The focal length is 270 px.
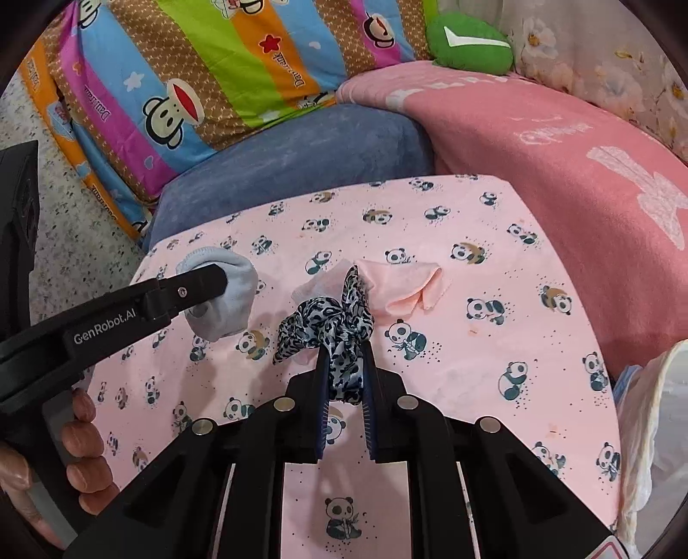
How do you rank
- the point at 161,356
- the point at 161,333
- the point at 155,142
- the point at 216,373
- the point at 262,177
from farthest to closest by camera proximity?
the point at 155,142 → the point at 262,177 → the point at 161,333 → the point at 161,356 → the point at 216,373

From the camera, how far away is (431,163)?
60.6 centimetres

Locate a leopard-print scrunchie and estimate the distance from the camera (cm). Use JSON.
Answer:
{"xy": [326, 323], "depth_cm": 13.2}

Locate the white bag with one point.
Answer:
[649, 430]

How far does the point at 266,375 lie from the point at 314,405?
0.500 ft

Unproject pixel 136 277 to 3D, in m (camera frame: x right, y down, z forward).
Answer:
(-0.414, -0.025, 0.408)

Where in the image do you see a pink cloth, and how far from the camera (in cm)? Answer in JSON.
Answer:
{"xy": [399, 288], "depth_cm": 23.4}

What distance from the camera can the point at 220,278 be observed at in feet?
0.468

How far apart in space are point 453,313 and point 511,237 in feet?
0.399

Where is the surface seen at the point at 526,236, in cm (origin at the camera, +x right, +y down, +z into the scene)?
(19.8, -5.8, 23.9)

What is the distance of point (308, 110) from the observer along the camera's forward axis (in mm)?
758

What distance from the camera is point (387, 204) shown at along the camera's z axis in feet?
1.042

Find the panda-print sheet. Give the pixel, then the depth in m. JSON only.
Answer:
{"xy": [494, 361], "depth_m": 0.176}

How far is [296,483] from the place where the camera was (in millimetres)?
155

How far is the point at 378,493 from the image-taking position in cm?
14.0

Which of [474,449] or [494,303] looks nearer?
[474,449]

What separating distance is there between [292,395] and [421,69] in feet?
3.420

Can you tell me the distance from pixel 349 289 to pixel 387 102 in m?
0.656

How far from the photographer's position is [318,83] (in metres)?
0.690

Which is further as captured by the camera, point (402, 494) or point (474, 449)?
point (402, 494)

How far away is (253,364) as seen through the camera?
22.5 centimetres
